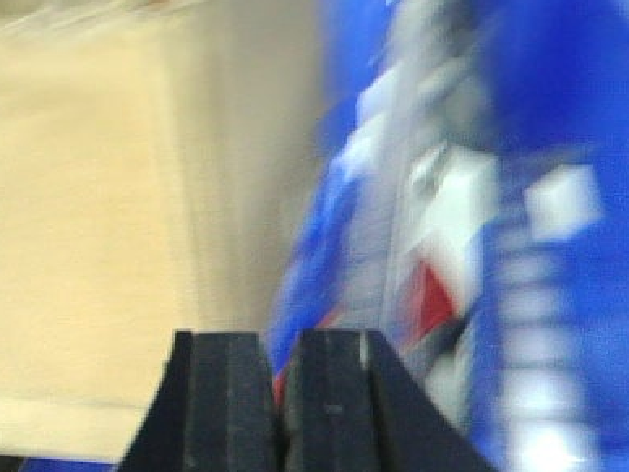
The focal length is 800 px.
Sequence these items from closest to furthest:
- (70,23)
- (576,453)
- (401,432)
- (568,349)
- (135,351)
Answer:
(401,432) < (70,23) < (135,351) < (576,453) < (568,349)

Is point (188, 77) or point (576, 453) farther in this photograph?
point (576, 453)

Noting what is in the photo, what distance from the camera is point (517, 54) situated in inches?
24.28

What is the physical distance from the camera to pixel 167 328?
298 millimetres

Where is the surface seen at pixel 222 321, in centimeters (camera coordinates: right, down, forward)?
(-3.4, 3.2, 30.2)

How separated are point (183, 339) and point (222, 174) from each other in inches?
7.02

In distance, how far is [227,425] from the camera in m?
0.09

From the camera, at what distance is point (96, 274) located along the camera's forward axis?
0.29m

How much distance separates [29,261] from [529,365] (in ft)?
0.88

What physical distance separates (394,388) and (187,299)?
19.8cm

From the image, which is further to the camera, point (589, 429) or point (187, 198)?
point (589, 429)

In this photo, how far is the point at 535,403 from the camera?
40.4cm

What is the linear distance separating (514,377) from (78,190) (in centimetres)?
25.5

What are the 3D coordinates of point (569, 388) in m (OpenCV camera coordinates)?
(0.128, 0.076, 0.421)

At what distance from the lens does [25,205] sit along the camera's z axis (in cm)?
27.2

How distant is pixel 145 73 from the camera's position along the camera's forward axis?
24.3 cm

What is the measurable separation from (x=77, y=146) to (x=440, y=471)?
0.20 meters

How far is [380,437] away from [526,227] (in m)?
0.49

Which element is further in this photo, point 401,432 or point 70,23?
point 70,23

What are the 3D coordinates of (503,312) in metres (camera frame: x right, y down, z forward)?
(0.109, 0.044, 0.478)

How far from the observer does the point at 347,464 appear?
0.09m

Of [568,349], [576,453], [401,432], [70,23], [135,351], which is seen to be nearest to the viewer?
[401,432]

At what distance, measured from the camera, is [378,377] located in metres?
0.10
